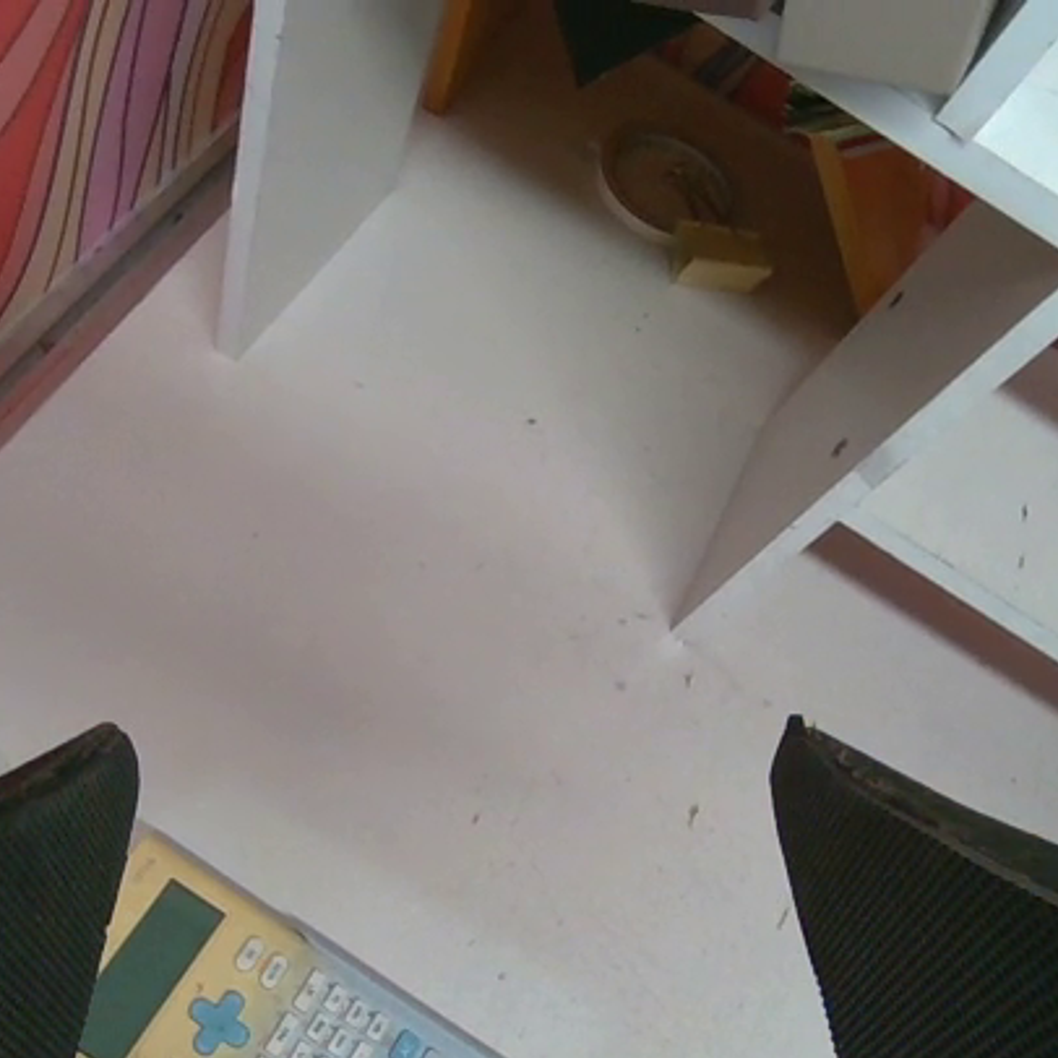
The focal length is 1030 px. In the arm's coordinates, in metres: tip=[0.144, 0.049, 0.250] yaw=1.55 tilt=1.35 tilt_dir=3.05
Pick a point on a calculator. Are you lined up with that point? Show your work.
Calculator: pixel (259, 1054)
Going straight down, the gripper lands at: (260, 968)
Offset right in the picture ≈ 0.002 m
Offset up in the picture ≈ -0.026 m
Picture right, in the arm's axes = (cos(yaw), sin(yaw)) = (cos(1.55), sin(1.55)) = (0.021, 1.000)
Picture up, in the arm's axes = (-sin(yaw), cos(yaw)) = (-1.000, 0.021)
Move = offset right * picture right + offset up * picture up = 0.002 * (0.021, 1.000) + (-0.026) * (-1.000, 0.021) = (0.026, 0.001) m
New position = tip + move = (0.144, 0.049) + (0.026, 0.001) = (0.170, 0.050) m
Distance to move = sqrt(0.026^2 + 0.001^2) = 0.026 m
Lined up (within 0.02 m)? 0.026 >= 0.02, so no
